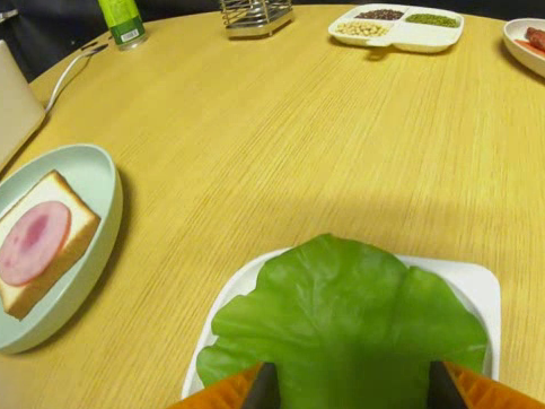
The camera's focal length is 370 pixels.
From where this photo was taken, how far away is the white tray at 476,288 in cm? Digits only. 16.4
ok so the leafy greens at 346,345 and the pale green plate at 98,174, which one is further away from the camera in this shot pale green plate
whats closer to the camera the spot at pixel 102,171 or the spot at pixel 69,138 spot at pixel 102,171
When you look at this picture and think about how far things are from the camera, which would you say is nearer, the spot at pixel 331,83 or the spot at pixel 128,103? spot at pixel 331,83
